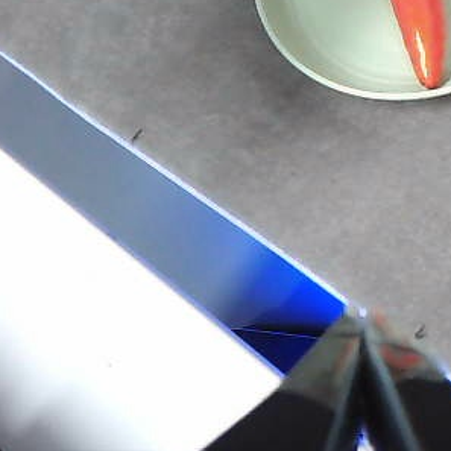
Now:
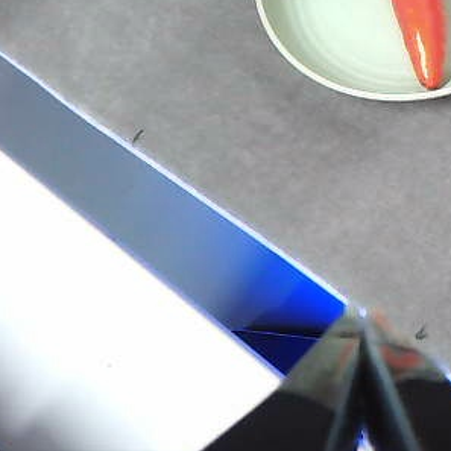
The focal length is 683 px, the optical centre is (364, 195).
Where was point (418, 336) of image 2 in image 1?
[417, 336]
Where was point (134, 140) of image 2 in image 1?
[133, 139]
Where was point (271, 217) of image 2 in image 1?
[270, 217]
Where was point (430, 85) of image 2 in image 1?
[429, 84]
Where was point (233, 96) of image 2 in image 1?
[232, 95]
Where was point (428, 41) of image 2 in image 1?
[428, 40]
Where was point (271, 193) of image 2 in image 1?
[270, 193]
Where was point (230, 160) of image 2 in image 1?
[229, 159]
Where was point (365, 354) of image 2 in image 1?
on the gripper
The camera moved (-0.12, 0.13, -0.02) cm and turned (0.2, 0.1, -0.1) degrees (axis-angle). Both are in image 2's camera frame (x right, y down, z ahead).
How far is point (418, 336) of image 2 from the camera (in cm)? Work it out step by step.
In image 1: (417, 336)
Lens distortion: small
Without the rotation = (417, 336) rotated by (-0.2, -0.1, 0.1) degrees = (416, 339)
Shift in y = 339 - 336 = 3 px, too small to triangulate
Depth by eye ~ 35.1 cm
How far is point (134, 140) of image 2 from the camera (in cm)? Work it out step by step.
In image 1: (133, 139)
Lens distortion: small
Without the rotation = (133, 139) rotated by (-0.2, -0.1, 0.1) degrees = (132, 141)
Shift in x = 132 - 134 = -2 px, too small to triangulate
Depth by eye ~ 42.7 cm
